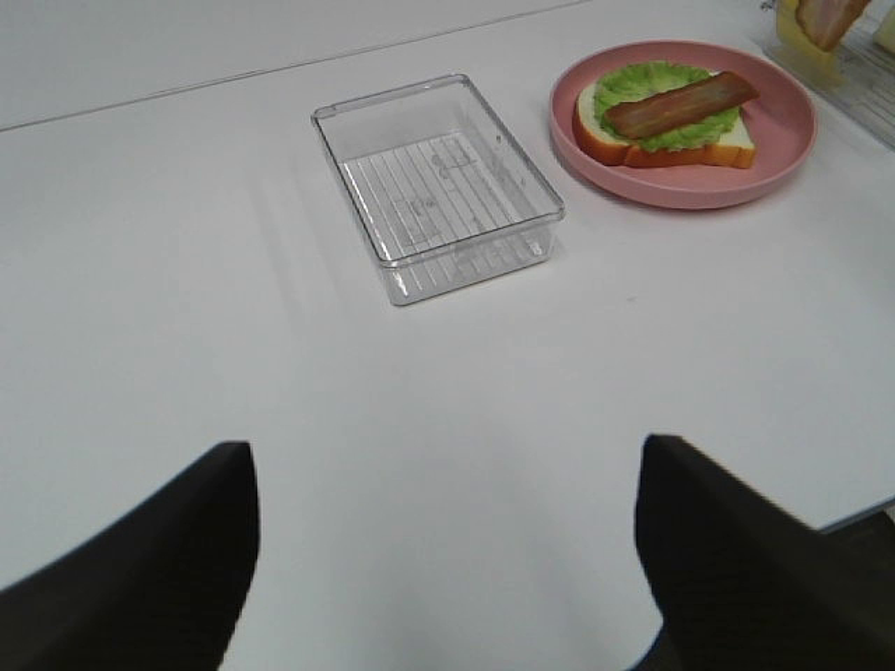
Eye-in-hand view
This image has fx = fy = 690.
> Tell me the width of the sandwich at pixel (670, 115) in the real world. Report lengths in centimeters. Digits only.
13.0
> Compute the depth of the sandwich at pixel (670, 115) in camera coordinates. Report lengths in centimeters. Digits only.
55.2
